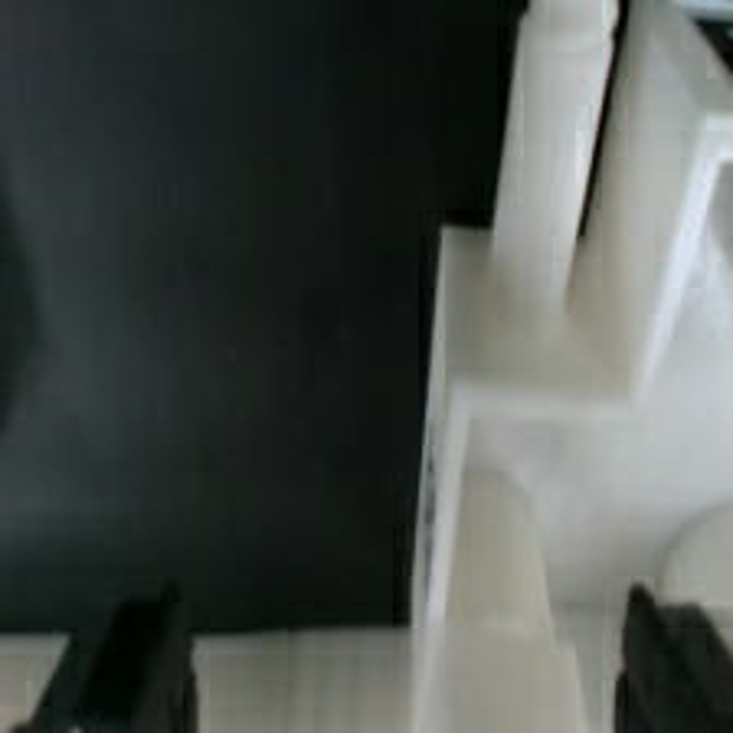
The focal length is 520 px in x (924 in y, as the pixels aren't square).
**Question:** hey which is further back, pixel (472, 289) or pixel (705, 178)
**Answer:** pixel (472, 289)

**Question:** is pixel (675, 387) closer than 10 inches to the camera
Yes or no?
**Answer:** yes

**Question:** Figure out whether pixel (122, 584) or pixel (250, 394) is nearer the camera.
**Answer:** pixel (250, 394)

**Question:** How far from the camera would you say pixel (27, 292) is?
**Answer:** about 5.0 inches

